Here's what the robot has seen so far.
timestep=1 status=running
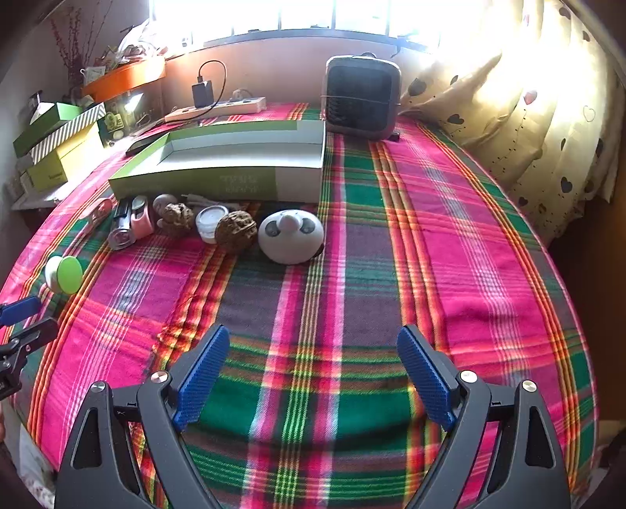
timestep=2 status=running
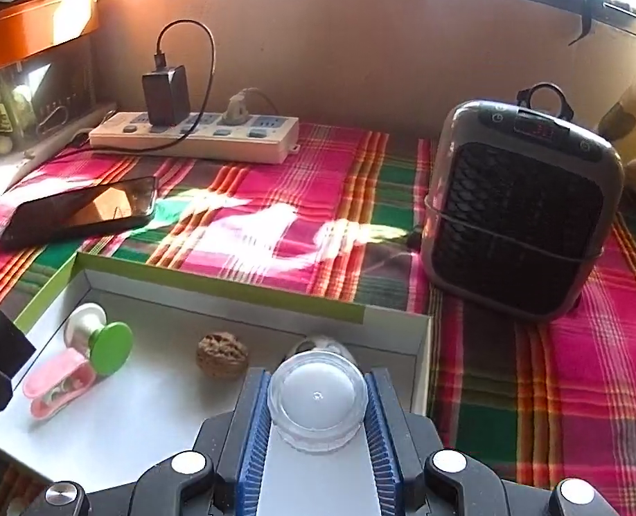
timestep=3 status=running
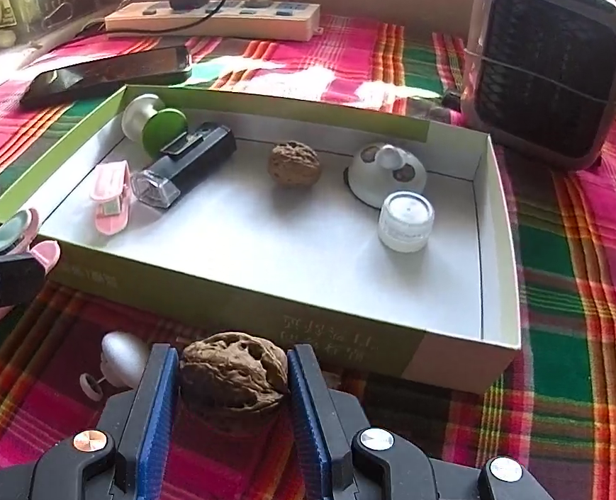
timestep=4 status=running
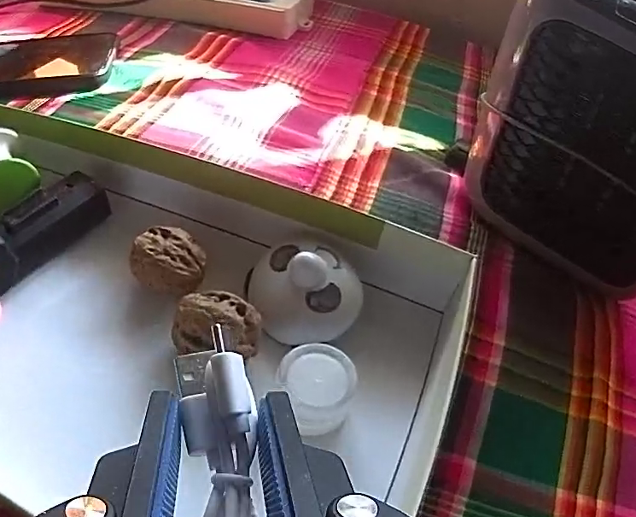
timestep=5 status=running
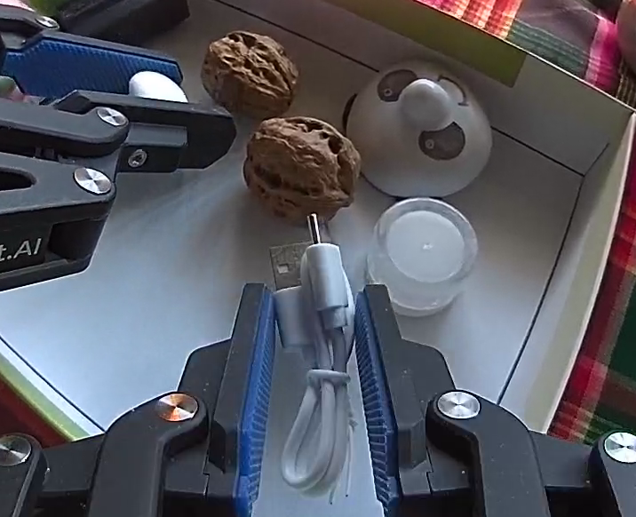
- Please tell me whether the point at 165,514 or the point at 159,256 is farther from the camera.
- the point at 159,256
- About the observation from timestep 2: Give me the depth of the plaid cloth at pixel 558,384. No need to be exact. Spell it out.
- twenty-three centimetres
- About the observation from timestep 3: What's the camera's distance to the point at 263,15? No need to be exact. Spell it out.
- forty-one centimetres
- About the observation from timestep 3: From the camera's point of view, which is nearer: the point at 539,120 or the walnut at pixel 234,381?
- the walnut at pixel 234,381
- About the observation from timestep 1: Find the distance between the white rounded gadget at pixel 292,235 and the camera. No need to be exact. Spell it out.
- sixteen centimetres
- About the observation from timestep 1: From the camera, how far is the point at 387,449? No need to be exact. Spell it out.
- nine centimetres
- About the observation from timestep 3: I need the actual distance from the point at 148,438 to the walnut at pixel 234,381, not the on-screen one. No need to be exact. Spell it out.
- three centimetres
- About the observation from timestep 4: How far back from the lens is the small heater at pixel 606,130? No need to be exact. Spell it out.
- nineteen centimetres
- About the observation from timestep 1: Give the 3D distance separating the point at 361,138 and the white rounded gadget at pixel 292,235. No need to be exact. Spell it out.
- twenty-six centimetres
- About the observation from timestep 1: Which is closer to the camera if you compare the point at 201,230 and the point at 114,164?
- the point at 201,230
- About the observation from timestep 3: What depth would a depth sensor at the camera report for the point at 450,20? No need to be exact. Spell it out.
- forty-nine centimetres
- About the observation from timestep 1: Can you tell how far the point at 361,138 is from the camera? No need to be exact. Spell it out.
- thirty-three centimetres
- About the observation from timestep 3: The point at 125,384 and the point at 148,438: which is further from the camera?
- the point at 125,384
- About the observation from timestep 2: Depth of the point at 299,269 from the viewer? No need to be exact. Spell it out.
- thirty-one centimetres
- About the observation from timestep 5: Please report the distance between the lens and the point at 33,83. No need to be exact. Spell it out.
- thirteen centimetres
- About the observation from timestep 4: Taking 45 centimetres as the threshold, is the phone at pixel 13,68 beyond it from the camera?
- nope
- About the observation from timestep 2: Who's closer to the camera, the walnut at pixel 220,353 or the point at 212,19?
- the walnut at pixel 220,353
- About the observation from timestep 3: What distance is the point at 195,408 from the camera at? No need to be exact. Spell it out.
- eleven centimetres
